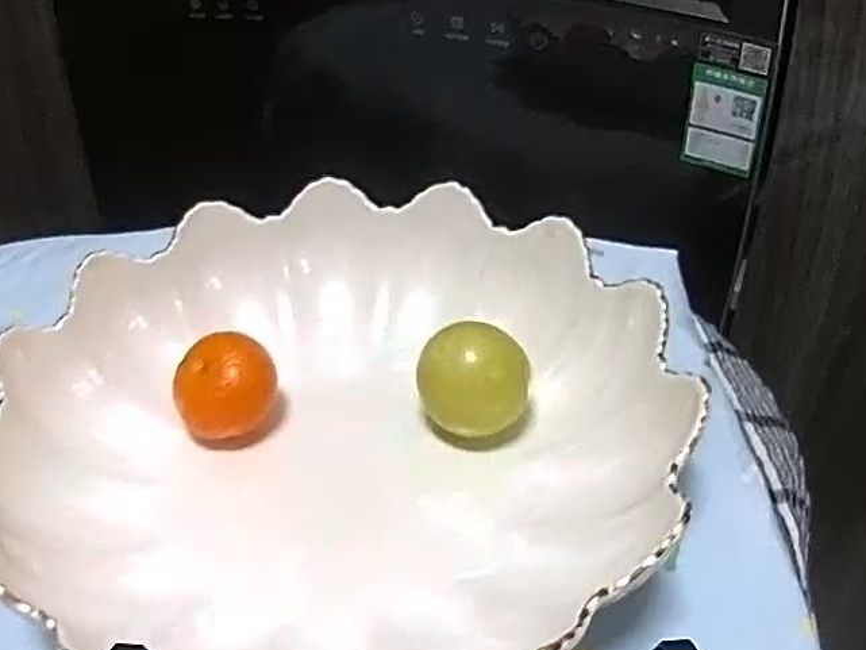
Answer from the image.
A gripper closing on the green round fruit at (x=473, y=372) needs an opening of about 0.047 m.
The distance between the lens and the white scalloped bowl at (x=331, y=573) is 0.314 m.
